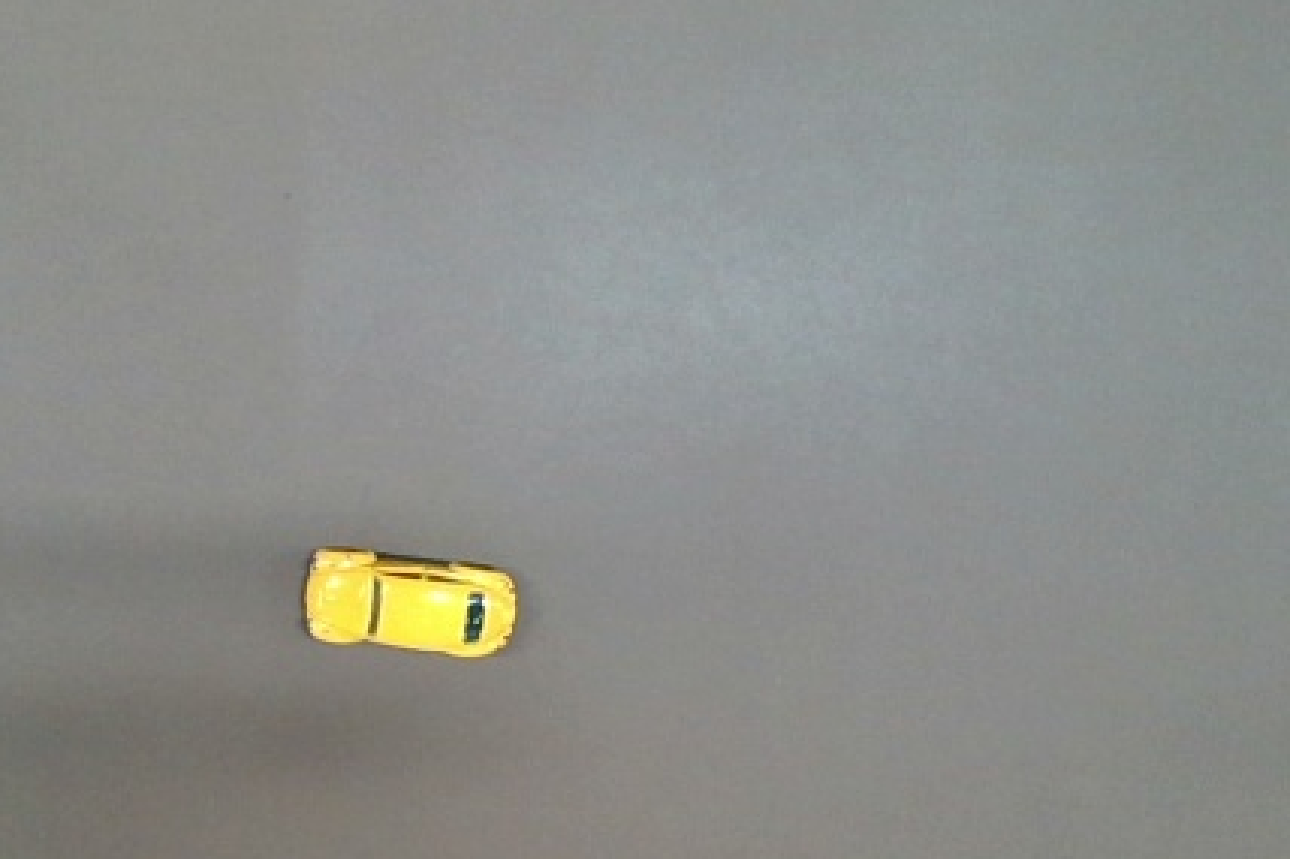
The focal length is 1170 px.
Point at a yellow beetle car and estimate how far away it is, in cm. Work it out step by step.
Location: (393, 601)
Endpoints: (305, 592), (518, 614)
Size in the image = sqrt((518 - 305)**2 + (614 - 592)**2) = 214 px
Real size ~ 10.5 cm
Distance = focal length * real size / size in the image = 1170 * 10.5 / 214 = 57.4 cm
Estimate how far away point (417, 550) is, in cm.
60.1
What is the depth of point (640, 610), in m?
0.60
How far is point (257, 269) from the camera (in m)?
0.58
